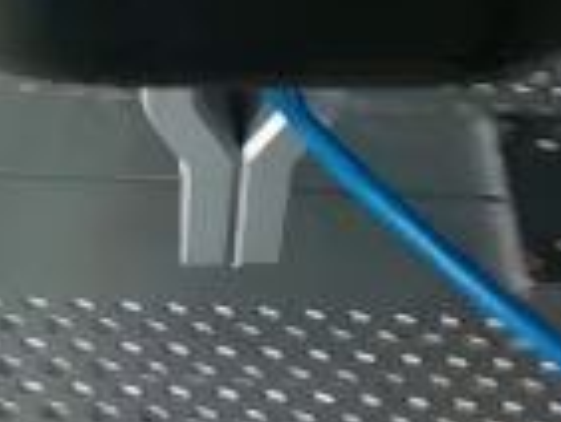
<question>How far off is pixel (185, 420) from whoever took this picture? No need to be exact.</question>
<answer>19 inches.</answer>
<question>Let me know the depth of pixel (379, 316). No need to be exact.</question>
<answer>21 inches.</answer>
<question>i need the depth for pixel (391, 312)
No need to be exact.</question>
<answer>21 inches.</answer>
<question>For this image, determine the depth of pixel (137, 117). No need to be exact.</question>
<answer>23 inches.</answer>
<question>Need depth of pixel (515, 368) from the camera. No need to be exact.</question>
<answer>21 inches.</answer>
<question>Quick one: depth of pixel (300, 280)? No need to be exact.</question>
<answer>21 inches.</answer>
